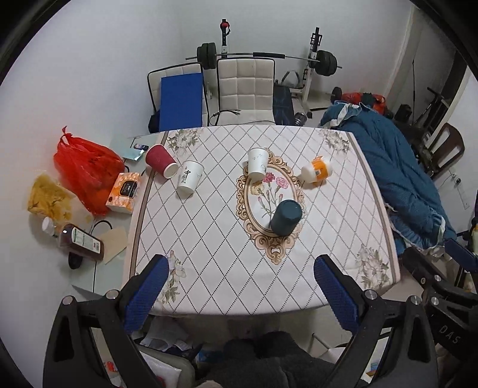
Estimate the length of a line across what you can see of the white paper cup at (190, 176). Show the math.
Real size: about 6.2 cm
Opposite edges: (180, 172), (199, 181)
Size in pixels = sqrt((199 - 180)^2 + (181 - 172)^2) = 21 px
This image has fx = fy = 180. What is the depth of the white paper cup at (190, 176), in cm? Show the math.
Distance = focal length * real size / size in pixels = 180 * 6.2 / 21 = 53.1 cm
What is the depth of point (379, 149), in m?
1.181
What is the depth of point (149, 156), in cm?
55.6
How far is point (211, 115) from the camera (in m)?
1.317
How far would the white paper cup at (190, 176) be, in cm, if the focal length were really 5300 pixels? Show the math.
Distance = focal length * real size / size in pixels = 5300 * 6.2 / 21 = 1564.8 cm
